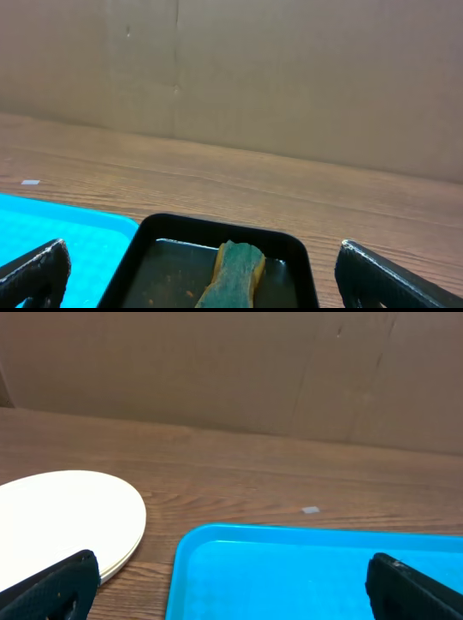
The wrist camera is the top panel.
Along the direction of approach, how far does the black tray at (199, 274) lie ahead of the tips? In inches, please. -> Something like 5.9 inches.
